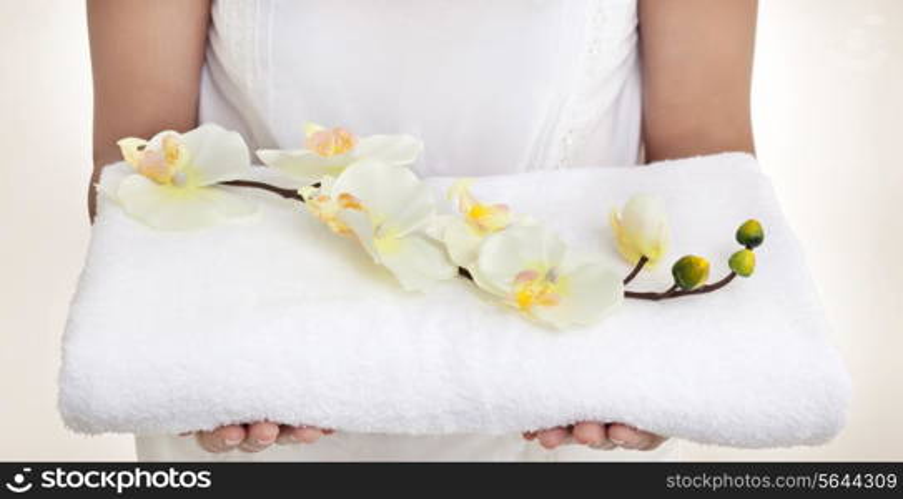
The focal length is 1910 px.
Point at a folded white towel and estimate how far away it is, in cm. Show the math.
Location: (453, 341)
Endpoints: (67, 335), (819, 321)
Span in pixels = sqrt((819 - 67)**2 + (335 - 321)**2) = 752 px
Physical span ~ 39.3 cm
Distance = focal length * physical span / span in pixels = 1910 * 39.3 / 752 = 99.8 cm
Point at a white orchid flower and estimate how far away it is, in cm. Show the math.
Location: (340, 152)
Endpoints: (260, 158), (423, 145)
Span in pixels = sqrt((423 - 260)**2 + (158 - 145)**2) = 164 px
Physical span ~ 9.3 cm
Distance = focal length * physical span / span in pixels = 1910 * 9.3 / 164 = 108.3 cm
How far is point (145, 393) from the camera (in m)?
0.994
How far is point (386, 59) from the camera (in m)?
1.194
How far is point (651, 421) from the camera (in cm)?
99.6
